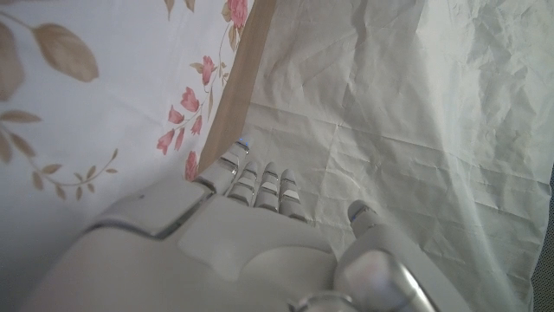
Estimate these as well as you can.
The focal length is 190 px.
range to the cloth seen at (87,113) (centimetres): 8.9
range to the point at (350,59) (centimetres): 49.4
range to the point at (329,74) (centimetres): 50.4
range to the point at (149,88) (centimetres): 12.3
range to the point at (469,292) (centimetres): 50.6
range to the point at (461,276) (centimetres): 50.4
